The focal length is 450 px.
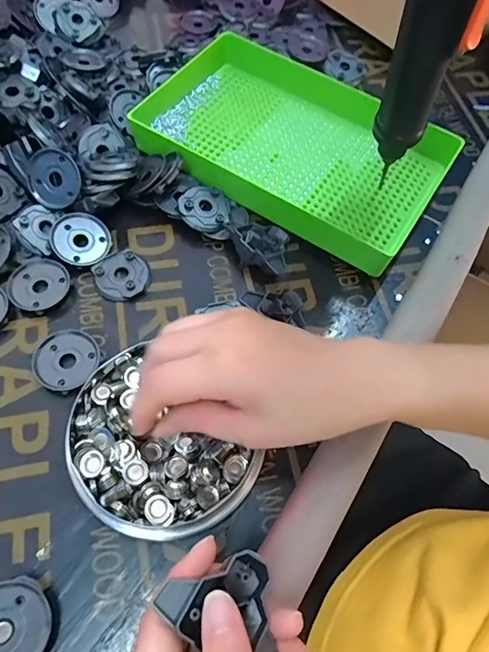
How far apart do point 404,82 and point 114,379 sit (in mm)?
262

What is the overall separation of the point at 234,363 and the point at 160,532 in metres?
0.119

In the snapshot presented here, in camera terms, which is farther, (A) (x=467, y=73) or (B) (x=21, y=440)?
(A) (x=467, y=73)

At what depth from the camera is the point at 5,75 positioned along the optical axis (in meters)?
0.378

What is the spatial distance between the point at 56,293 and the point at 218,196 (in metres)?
0.147

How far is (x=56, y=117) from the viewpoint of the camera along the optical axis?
0.398m

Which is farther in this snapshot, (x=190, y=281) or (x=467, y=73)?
(x=467, y=73)

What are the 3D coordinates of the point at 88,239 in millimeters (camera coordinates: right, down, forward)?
(-120, -67, 344)

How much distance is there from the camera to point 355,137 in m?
0.404

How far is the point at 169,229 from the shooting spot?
0.363m

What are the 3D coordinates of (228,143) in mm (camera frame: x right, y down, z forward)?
(-15, -162, 395)

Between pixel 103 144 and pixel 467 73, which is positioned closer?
pixel 103 144

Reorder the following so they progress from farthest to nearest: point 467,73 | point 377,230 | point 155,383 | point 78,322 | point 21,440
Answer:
1. point 467,73
2. point 377,230
3. point 78,322
4. point 21,440
5. point 155,383

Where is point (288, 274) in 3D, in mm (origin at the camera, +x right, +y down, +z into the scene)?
(35, -40, 349)

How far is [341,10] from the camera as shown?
19.21 inches

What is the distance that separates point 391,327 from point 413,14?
194 mm

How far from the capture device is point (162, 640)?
0.187 metres

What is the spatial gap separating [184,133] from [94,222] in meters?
0.120

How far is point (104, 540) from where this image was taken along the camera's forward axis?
0.258m

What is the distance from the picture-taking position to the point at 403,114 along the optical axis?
0.292 meters

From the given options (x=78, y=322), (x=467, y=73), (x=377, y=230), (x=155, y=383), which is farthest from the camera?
(x=467, y=73)

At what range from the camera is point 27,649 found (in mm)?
221

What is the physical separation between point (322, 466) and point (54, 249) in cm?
24.6
